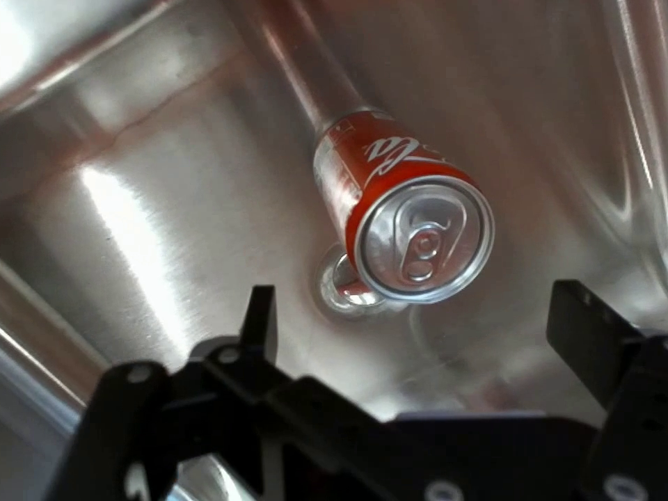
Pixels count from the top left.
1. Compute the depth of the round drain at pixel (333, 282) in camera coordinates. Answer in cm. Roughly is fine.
approximately 31 cm
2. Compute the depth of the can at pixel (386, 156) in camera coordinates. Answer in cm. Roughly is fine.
approximately 20 cm
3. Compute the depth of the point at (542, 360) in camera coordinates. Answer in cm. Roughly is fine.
approximately 34 cm
